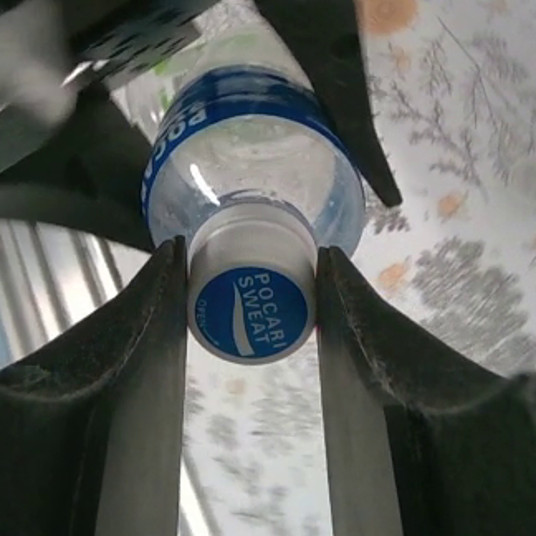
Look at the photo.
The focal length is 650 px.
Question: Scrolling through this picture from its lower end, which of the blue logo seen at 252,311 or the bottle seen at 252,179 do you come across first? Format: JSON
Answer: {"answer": "the blue logo"}

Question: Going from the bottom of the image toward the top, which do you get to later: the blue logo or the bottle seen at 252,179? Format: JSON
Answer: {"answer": "the bottle"}

